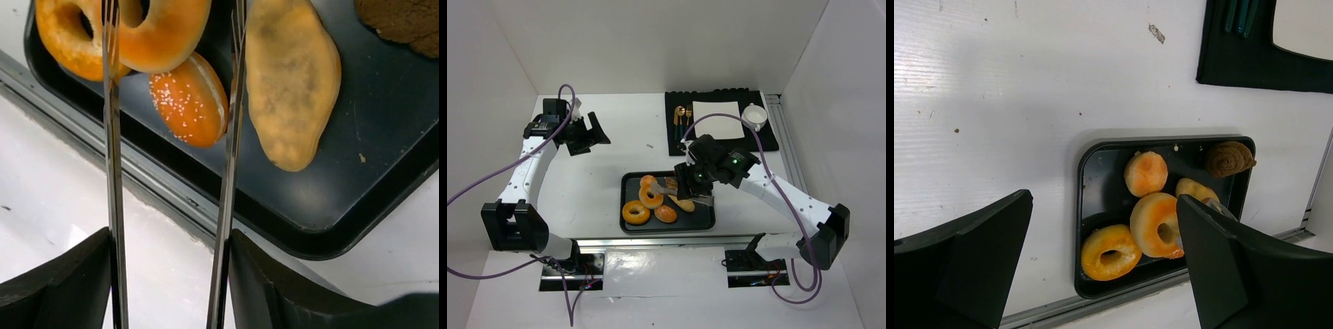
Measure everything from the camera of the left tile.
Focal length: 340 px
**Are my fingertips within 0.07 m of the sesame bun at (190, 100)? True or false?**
false

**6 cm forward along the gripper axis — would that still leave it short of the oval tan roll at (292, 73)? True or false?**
true

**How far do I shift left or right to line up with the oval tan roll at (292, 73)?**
Should be 77 mm to the right.

